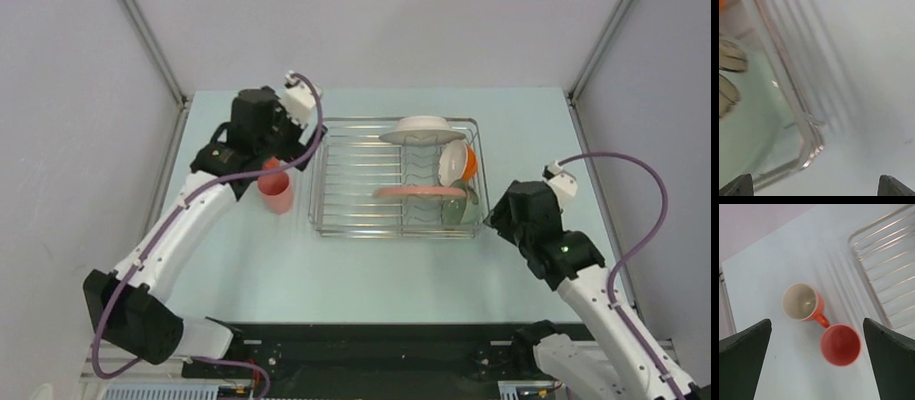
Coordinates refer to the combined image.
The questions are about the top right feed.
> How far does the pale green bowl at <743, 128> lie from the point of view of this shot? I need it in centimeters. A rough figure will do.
approx. 22 cm
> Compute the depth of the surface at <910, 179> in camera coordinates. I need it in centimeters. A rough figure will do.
approx. 27 cm
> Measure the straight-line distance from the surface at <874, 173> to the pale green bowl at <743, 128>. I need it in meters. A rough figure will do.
approx. 0.12 m
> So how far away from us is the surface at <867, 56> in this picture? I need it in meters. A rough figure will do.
approx. 0.29 m
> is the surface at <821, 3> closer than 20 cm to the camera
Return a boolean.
false
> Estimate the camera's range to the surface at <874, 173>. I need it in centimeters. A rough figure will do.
approx. 28 cm
